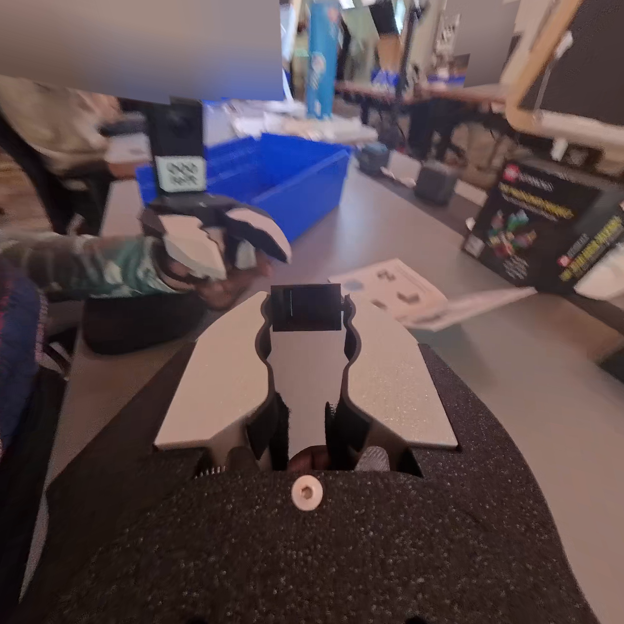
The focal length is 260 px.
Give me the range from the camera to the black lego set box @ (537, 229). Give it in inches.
12 inches.
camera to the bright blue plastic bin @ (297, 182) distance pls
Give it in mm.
350 millimetres.
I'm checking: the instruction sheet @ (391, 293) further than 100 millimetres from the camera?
Yes.
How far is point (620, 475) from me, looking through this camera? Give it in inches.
8 inches.
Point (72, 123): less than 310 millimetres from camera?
No.
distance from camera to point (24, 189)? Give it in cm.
230 centimetres.
